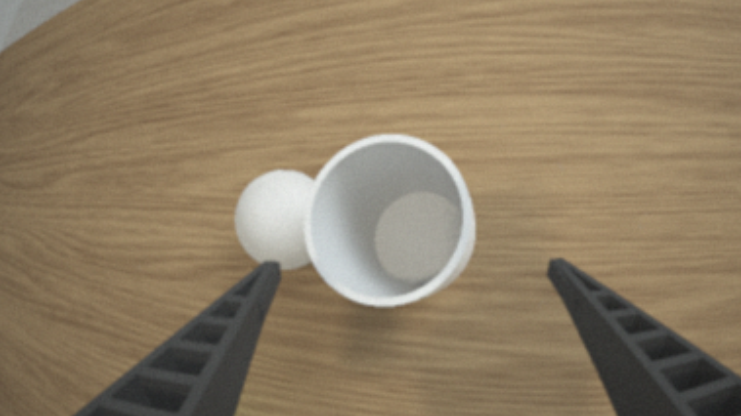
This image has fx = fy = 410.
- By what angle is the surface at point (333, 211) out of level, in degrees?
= 88
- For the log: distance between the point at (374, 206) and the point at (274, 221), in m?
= 0.06
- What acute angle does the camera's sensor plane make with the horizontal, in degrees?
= 21
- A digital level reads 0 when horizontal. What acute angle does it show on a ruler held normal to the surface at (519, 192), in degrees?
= 90
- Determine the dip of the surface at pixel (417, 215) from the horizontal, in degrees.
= 0
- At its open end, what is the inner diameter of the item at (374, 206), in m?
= 0.06
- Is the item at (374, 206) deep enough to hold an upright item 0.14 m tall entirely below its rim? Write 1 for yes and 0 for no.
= 0
